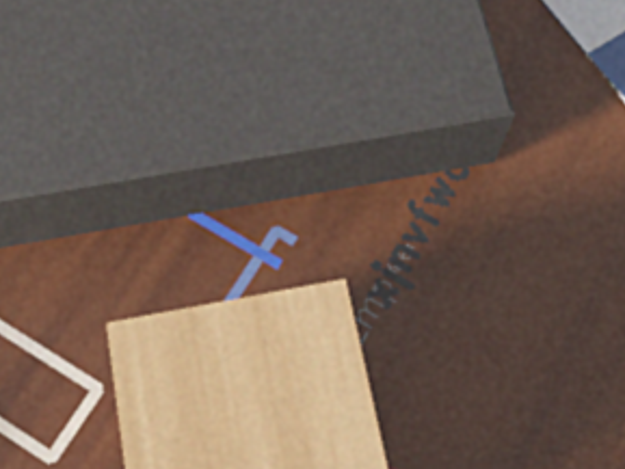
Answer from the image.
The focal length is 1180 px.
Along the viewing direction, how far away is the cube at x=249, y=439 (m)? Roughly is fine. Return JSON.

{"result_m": 0.16}

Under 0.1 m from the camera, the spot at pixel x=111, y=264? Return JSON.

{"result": false}

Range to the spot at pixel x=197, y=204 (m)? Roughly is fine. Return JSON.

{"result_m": 0.20}

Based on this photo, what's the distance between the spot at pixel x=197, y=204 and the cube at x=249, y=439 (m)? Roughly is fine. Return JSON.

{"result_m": 0.05}

